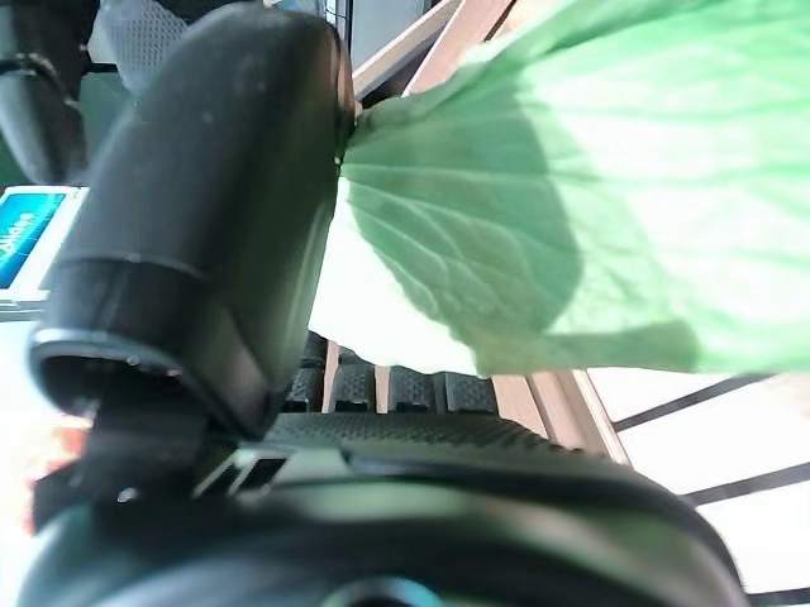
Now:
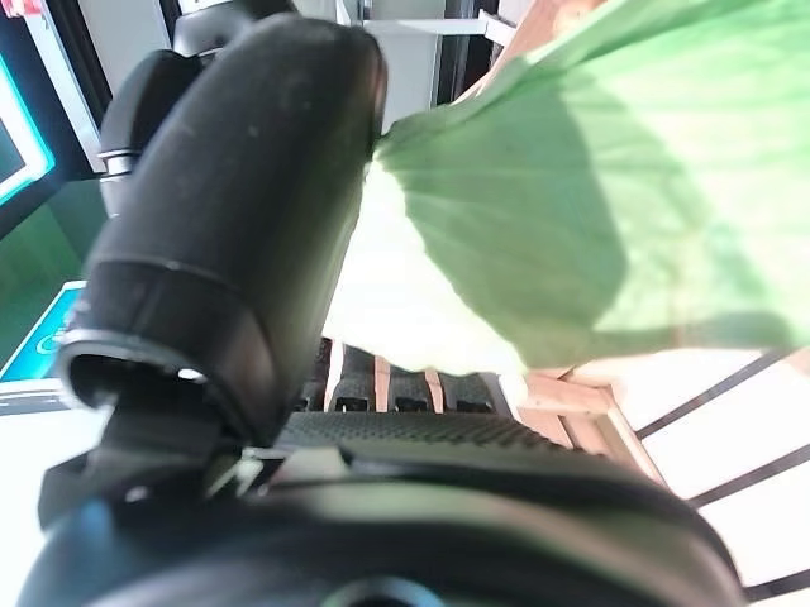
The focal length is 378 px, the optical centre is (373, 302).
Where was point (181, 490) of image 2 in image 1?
on the gripper
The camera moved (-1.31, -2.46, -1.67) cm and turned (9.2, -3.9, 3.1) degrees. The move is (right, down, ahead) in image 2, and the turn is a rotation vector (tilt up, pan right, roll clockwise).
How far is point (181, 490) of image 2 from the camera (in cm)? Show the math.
Match in image 1: it moves with the camera, so can't triangulate
Estimated depth ≈ 5.0 cm
